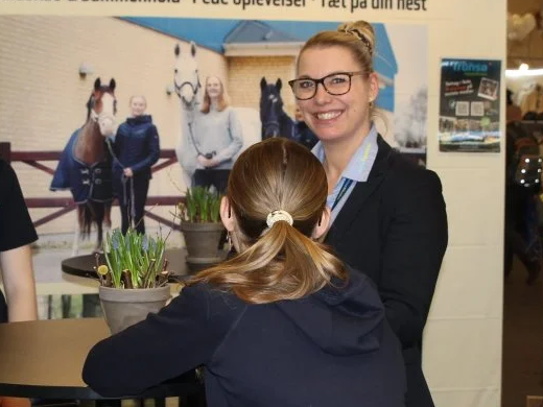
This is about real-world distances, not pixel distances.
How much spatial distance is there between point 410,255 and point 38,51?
2242 millimetres

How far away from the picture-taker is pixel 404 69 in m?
4.41

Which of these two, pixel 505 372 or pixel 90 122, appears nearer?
pixel 90 122

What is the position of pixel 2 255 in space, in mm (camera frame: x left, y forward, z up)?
(703, 2767, -135)

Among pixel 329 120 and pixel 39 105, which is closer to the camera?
pixel 329 120

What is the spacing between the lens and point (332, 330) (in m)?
1.65

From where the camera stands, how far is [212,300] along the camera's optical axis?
1658 mm

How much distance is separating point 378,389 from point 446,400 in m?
2.94

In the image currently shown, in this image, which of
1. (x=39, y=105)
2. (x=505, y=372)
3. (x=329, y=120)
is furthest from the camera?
(x=505, y=372)

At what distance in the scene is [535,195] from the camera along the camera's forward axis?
8.41 m

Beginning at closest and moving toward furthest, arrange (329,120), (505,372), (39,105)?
(329,120)
(39,105)
(505,372)

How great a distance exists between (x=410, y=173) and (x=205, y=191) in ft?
3.30

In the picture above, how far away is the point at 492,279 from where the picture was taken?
4.52 metres

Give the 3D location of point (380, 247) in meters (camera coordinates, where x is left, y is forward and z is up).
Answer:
(-0.24, 2.36, -0.10)

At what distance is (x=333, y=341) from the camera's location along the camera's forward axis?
1.64 meters

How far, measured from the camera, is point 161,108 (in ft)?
13.9

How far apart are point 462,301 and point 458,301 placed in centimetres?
1

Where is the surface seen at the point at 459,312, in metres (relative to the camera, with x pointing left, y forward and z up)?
(-0.78, 4.51, -0.45)

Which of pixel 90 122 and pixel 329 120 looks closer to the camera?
pixel 329 120

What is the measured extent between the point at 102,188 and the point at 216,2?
85cm

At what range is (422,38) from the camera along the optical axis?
14.5ft

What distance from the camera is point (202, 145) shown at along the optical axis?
428 centimetres

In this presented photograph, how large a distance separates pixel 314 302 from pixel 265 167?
232 mm
